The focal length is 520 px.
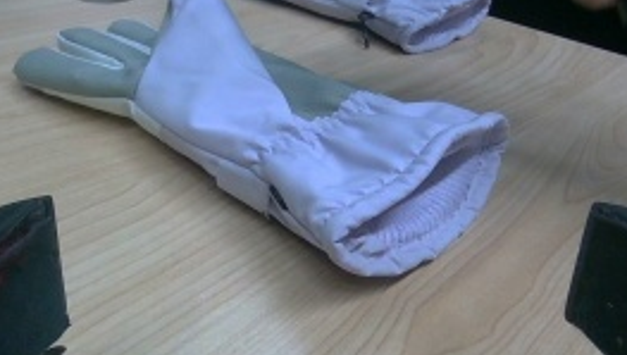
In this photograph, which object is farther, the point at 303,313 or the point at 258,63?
the point at 258,63

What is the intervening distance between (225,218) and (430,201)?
3.10 inches

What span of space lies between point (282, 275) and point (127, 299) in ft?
0.174

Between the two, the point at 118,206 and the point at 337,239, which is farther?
the point at 118,206

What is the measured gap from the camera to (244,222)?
202 millimetres

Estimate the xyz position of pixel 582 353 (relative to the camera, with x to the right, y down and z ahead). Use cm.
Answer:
(8.4, 5.6, 16.8)

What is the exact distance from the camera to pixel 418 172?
0.179 metres

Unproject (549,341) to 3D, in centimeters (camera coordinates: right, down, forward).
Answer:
(7.5, 5.3, 17.1)

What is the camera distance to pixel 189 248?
0.185 metres

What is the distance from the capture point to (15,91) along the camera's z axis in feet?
0.893

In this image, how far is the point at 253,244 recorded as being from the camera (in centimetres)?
19.2

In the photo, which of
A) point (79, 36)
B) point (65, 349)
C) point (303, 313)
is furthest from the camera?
point (79, 36)

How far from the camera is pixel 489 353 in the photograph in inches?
6.42

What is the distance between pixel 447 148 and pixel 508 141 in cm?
11.2

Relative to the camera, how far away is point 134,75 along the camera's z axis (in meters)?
0.247

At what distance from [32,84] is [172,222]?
0.136 metres

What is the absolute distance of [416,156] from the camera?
0.604 ft

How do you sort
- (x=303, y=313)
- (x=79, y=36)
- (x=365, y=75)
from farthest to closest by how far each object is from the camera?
(x=365, y=75)
(x=79, y=36)
(x=303, y=313)

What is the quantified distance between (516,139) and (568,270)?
0.104 meters

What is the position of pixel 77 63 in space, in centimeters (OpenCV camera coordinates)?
(-12.3, -6.0, 26.0)

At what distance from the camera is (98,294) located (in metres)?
0.161

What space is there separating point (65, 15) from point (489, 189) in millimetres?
331

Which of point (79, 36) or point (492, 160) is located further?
point (79, 36)
